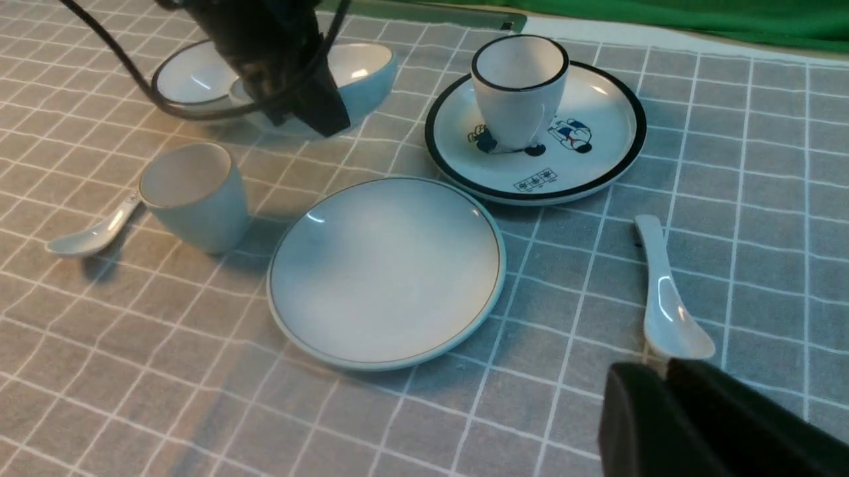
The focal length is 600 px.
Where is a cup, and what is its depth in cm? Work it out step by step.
Location: (190, 183)
Endpoints: (176, 149), (216, 253)
Apparent size = sqrt((216 - 176)^2 + (253 - 149)^2) = 111 px
Physical size ≈ 8.9 cm
Distance from the camera = focal length * physical size / apparent size = 600 * 8.9 / 111 = 48.1 cm
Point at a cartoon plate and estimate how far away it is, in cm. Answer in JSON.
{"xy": [552, 173], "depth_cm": 51.6}
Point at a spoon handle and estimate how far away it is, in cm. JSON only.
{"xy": [647, 222], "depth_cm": 47.1}
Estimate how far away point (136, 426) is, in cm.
41.6
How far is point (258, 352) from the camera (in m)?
0.44
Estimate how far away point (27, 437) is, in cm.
41.9
